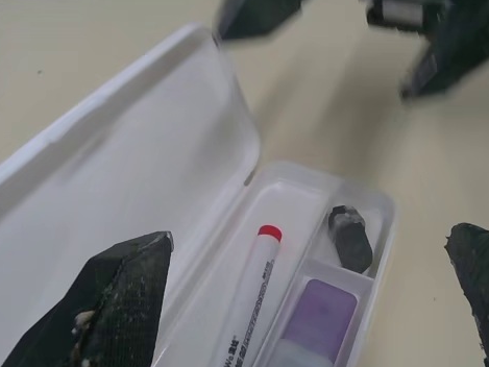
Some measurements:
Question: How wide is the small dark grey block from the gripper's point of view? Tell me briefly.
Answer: My estimate is 2 centimetres.

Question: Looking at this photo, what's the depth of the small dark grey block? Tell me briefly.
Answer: Depth: 23 centimetres.

